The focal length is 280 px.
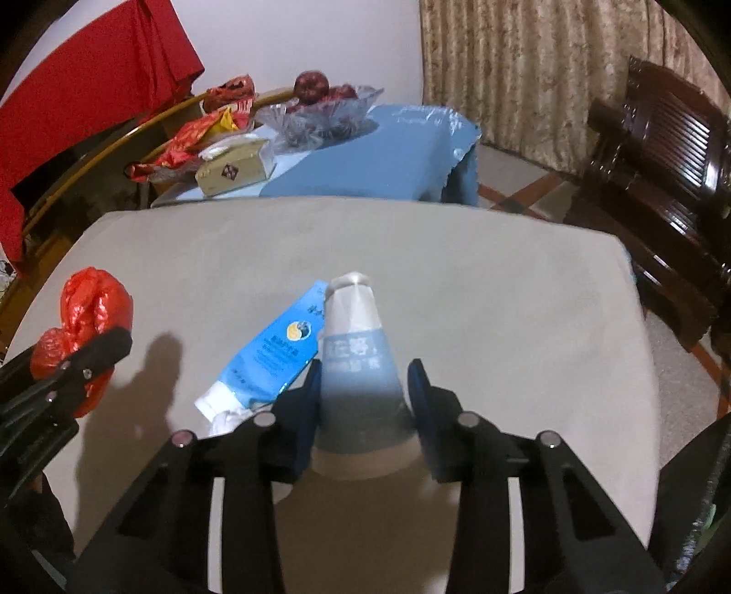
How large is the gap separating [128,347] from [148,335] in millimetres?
129

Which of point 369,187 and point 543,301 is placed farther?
point 369,187

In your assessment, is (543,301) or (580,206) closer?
(543,301)

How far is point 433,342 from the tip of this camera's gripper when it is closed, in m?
0.065

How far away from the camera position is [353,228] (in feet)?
0.880

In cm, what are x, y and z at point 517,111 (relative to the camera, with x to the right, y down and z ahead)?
(100.4, -125.5, 134.9)

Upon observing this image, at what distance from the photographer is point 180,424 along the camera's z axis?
15.4 centimetres

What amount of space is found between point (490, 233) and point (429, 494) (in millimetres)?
222

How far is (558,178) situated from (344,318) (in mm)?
1863

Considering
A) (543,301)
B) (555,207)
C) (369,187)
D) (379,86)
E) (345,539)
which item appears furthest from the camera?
(379,86)

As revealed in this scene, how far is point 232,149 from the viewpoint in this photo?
1.181ft

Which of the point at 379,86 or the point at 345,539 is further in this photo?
the point at 379,86

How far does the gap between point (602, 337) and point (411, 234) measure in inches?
7.52

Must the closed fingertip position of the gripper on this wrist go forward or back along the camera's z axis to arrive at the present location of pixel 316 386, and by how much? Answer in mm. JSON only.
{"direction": "back", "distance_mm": 26}

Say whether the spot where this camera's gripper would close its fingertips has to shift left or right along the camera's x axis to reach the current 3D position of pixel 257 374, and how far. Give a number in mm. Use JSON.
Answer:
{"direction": "left", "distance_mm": 71}

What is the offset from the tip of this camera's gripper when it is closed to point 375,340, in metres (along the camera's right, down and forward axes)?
(0.002, -0.021, -0.024)

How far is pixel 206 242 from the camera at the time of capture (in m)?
0.300

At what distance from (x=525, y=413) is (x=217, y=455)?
0.158 meters

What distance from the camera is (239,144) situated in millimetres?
357

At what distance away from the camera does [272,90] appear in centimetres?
116.7

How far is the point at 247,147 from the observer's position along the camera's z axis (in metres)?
0.357

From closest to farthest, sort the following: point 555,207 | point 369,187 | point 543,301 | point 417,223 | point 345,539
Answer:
point 345,539
point 543,301
point 417,223
point 369,187
point 555,207

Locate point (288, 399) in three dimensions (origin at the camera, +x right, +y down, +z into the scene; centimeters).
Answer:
(-2.7, 3.4, 8.9)

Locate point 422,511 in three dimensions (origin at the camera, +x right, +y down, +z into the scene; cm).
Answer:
(2.9, 11.0, 11.2)

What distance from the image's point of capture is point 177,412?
0.528 ft

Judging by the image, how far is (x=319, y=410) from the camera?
0.100 meters

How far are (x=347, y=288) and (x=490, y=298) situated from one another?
12.9cm
